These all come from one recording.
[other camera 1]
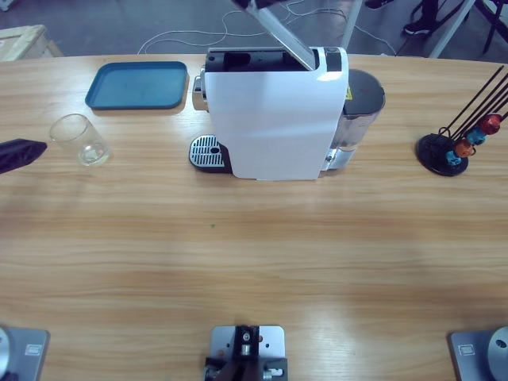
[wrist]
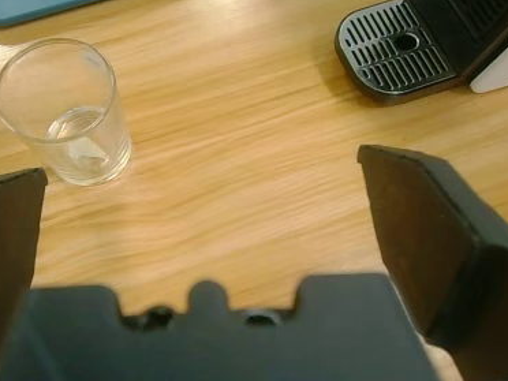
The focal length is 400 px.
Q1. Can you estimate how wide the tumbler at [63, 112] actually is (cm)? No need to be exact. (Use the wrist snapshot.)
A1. Approximately 7 centimetres

